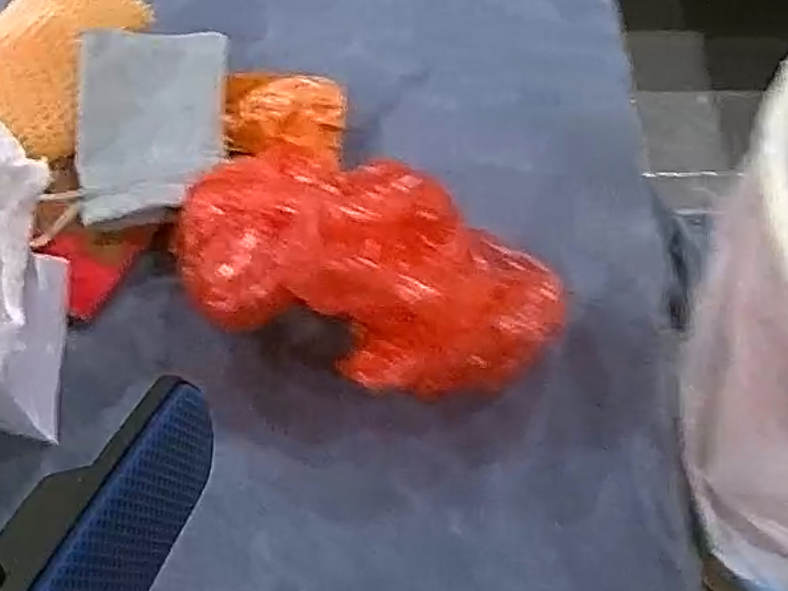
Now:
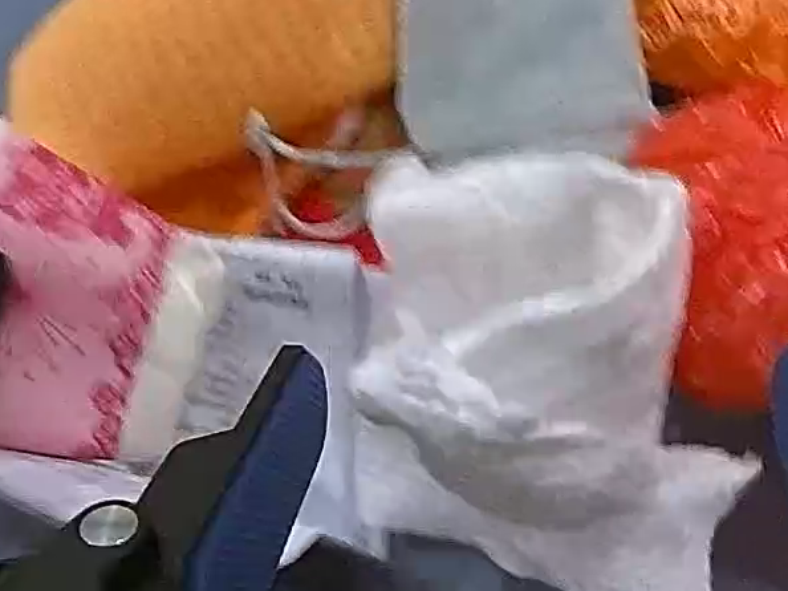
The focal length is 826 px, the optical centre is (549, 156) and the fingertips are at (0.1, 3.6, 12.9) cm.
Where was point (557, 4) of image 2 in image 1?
[175, 102]
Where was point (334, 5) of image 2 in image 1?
[40, 103]
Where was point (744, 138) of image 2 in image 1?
[257, 174]
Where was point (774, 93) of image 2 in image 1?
[294, 151]
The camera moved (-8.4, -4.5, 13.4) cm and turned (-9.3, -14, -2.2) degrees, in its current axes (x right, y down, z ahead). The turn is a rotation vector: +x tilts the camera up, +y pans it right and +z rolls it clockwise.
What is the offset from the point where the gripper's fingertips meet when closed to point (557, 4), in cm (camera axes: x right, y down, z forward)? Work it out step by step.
In image 1: (175, 102)
Lens distortion: too large to triangulate
Depth ≈ 24.0 cm
Right of the camera = (x − centre x) × depth ÷ focal length = (557 − 549) × 24.0 ÷ 826 = 0.2 cm
Down from the camera = (y − centre y) × depth ÷ focal length = (4 − 156) × 24.0 ÷ 826 = -4.4 cm
Offset = (right, down, depth) − fingertips = (0.2, -4.4, 24.0) − (0.1, 3.6, 12.9) = (0.1, -8.0, 11.1) cm
Would closing now pinch that exact spot? no
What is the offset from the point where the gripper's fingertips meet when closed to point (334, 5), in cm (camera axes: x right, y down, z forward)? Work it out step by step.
In image 1: (40, 103)
Lens distortion: too large to triangulate
Depth ≈ 22.2 cm
Right of the camera ≈ -6.0 cm
Down from the camera ≈ -4.2 cm
Offset = (right, down, depth) − fingertips = (-6.0, -4.2, 22.2) − (0.1, 3.6, 12.9) = (-6.1, -7.8, 9.3) cm
Would closing now pinch that exact spot? no
